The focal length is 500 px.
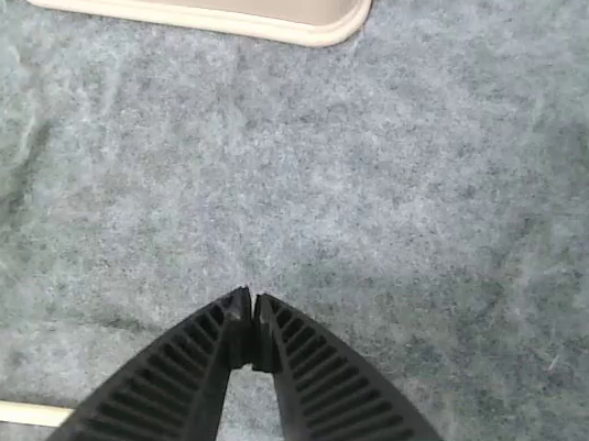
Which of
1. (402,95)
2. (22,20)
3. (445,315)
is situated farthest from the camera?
(22,20)

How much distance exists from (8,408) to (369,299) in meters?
0.12

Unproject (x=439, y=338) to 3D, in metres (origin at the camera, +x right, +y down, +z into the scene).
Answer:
(0.043, 0.035, 0.149)

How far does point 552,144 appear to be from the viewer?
0.16 metres

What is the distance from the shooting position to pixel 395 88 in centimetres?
17.5

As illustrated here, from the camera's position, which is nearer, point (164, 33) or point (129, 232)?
point (129, 232)

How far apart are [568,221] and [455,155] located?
0.130 feet

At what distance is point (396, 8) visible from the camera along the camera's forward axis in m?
0.18

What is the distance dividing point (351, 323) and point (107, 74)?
12.8 centimetres

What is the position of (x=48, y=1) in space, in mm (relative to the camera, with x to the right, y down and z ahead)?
(-96, -86, 195)

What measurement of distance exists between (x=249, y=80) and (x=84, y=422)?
0.13 m

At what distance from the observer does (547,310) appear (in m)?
0.15

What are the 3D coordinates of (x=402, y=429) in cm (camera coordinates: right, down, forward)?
(1.7, 3.4, 8.0)

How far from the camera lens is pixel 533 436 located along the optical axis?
0.14m

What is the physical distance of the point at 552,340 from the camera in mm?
145

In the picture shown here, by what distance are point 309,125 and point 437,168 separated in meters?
0.05

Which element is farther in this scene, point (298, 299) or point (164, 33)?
point (164, 33)

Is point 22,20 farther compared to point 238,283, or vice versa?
point 22,20

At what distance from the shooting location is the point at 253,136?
17.5 cm

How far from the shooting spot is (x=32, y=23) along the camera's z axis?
19.8 cm

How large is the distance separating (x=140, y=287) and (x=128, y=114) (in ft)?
0.21

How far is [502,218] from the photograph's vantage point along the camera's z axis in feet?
0.52

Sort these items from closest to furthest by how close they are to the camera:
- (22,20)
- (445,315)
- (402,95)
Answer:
(445,315) < (402,95) < (22,20)
